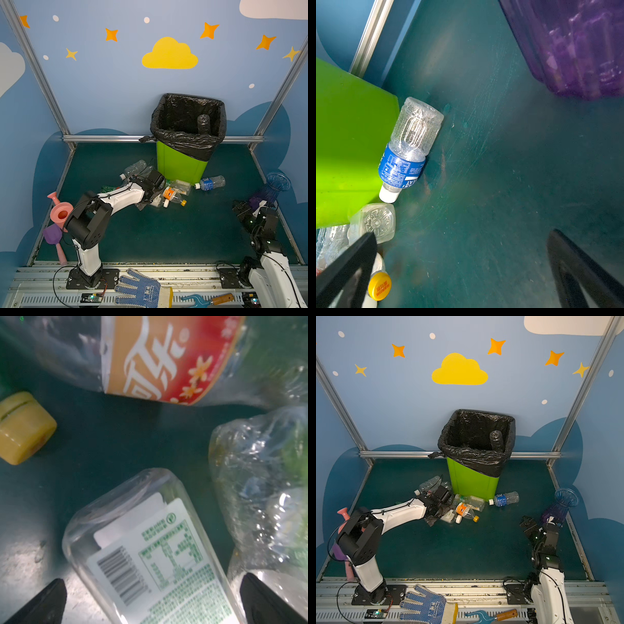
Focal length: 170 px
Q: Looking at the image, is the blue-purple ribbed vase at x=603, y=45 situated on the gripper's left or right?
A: Right.
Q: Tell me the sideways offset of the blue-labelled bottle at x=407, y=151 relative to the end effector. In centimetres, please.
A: 6.7 cm left.
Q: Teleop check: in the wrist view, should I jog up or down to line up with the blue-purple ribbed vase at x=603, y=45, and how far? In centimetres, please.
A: 8.9 cm up.
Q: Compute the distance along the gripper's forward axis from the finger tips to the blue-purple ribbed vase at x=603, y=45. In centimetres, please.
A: ~3.4 cm.
